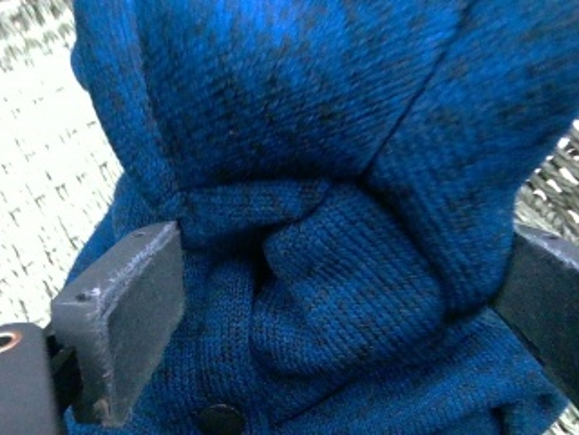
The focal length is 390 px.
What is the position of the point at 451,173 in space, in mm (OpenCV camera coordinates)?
(29, -8, 69)

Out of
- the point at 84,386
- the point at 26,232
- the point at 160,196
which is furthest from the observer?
the point at 26,232

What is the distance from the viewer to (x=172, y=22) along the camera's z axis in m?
0.068

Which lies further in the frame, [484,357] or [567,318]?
[484,357]

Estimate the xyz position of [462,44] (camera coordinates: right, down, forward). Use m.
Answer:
(0.030, -0.029, 0.066)

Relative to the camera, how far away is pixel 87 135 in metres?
0.194

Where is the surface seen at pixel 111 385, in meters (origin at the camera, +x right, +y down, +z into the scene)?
(-0.030, 0.028, 0.066)

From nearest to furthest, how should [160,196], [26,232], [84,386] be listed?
1. [84,386]
2. [160,196]
3. [26,232]

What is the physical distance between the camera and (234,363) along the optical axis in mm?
89

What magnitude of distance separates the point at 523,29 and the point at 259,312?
77mm

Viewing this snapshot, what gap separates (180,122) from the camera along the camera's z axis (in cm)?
7.6

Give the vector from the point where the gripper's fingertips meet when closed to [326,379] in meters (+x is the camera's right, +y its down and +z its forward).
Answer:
(-0.005, 0.030, -0.022)

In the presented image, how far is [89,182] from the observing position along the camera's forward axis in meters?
0.185

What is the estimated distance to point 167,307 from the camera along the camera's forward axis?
0.276 ft

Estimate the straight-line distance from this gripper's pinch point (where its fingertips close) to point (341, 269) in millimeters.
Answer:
31

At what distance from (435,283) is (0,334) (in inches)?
3.06

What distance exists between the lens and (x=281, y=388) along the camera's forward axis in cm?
9.3

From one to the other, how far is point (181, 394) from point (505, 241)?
0.260ft

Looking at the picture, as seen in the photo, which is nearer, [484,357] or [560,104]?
[560,104]

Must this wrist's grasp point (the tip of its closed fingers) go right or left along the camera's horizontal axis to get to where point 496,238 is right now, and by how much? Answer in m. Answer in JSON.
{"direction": "right", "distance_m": 0.028}

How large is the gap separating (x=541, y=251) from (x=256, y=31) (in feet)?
0.225

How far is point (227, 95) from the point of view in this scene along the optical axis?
6.9 cm

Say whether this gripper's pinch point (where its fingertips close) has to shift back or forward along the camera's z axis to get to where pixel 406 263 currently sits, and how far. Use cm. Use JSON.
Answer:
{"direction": "back", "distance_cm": 3.3}

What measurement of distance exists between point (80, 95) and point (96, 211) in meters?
0.066

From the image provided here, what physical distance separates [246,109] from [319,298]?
1.63 inches

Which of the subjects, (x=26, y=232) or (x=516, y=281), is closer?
(x=516, y=281)

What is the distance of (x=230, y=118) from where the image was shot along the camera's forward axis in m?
0.072
